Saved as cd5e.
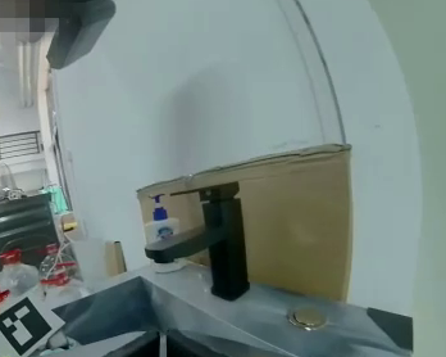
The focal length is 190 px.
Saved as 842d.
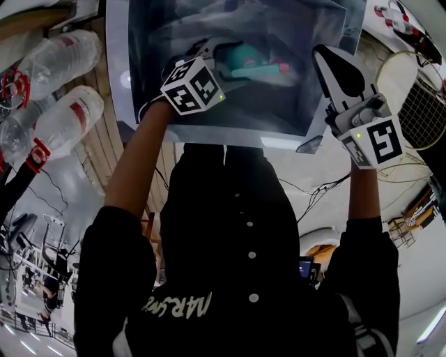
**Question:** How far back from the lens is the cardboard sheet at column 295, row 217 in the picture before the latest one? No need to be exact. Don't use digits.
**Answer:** Three hundred millimetres.

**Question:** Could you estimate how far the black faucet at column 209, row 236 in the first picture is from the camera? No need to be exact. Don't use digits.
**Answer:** Two hundred thirty-nine millimetres.

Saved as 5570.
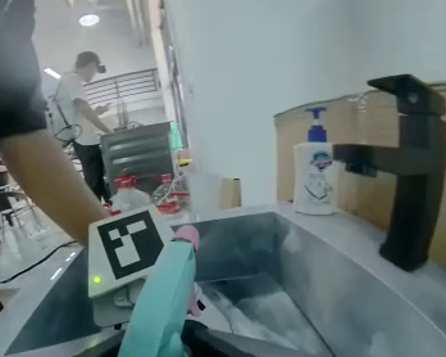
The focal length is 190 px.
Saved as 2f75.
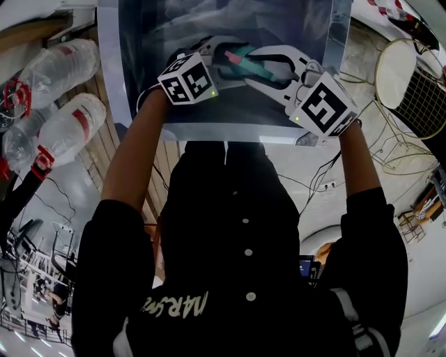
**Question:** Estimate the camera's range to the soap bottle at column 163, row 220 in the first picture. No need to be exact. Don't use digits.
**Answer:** Three hundred ninety millimetres.

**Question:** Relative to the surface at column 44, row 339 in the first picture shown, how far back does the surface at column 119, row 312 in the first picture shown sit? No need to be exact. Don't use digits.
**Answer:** Two hundred ten millimetres.

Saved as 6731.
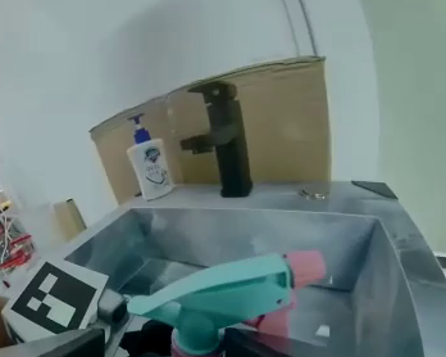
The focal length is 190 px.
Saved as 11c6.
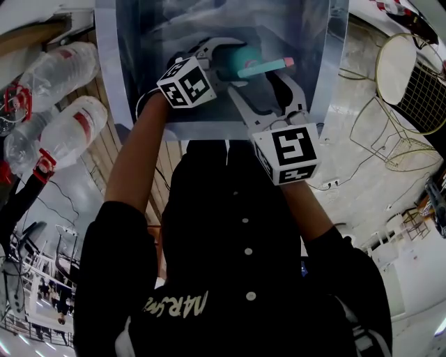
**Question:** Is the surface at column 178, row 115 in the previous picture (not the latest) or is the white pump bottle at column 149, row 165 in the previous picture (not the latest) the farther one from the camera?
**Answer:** The surface at column 178, row 115 in the previous picture (not the latest).

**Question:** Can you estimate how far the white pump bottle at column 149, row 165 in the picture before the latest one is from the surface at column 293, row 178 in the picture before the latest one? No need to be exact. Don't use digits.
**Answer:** Two hundred eighty-two millimetres.

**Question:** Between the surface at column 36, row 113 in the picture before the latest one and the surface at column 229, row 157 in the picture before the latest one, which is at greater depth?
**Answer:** The surface at column 36, row 113 in the picture before the latest one.

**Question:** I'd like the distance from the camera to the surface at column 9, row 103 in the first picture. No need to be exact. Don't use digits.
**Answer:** Three thousand two hundred sixty-three millimetres.

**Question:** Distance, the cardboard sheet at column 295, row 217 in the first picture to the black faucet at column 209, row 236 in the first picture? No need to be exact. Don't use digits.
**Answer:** One hundred forty-two millimetres.

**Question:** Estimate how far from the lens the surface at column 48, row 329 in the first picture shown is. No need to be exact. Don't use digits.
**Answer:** One hundred eleven millimetres.

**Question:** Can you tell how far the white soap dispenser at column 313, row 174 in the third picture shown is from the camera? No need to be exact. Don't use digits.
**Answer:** Three hundred thirty-two millimetres.

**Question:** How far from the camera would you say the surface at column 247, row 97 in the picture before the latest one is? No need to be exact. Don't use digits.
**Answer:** Three hundred seventy-five millimetres.

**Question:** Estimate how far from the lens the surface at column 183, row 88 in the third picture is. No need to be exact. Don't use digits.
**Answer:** Two thousand one hundred forty-nine millimetres.

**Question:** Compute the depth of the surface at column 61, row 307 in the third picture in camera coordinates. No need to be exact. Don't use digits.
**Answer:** One hundred thirty-three millimetres.

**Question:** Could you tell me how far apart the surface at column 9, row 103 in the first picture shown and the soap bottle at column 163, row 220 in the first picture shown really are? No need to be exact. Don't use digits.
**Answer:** Six thousand four hundred thirty-nine millimetres.

